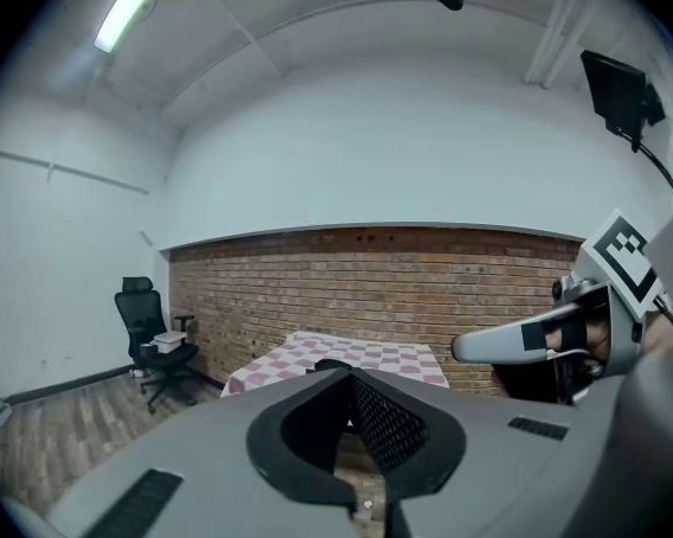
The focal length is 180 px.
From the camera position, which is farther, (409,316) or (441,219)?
(409,316)

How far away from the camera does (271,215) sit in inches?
44.37

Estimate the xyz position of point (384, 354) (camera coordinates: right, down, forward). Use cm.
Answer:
(23.5, 42.6, 80.7)

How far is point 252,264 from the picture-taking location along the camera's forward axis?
4.348 feet

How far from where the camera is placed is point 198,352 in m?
1.546

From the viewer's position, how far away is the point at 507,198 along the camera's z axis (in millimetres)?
700

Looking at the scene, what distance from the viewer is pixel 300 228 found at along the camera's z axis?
1.075 m

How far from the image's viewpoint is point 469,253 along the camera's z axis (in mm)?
876

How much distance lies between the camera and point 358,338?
1045 mm

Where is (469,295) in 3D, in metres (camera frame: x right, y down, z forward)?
(0.759, 0.145, 0.861)

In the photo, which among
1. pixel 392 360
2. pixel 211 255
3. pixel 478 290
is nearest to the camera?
pixel 392 360

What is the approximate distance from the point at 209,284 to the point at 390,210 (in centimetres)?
165.1

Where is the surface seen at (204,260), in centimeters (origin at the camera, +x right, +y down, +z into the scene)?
(-127.4, -9.9, 153.0)

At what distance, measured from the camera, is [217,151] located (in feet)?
4.608

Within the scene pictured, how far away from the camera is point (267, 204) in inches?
45.14

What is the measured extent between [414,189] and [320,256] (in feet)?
2.242

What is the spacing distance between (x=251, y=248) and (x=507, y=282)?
1.761m

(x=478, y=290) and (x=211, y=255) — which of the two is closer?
(x=478, y=290)

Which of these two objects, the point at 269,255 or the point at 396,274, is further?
the point at 269,255

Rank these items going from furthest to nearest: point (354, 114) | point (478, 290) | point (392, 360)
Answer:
point (354, 114), point (478, 290), point (392, 360)

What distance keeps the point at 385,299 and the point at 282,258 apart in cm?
74.9

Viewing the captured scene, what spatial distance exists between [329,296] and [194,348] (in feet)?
4.784

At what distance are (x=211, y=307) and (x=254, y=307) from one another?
55.8cm
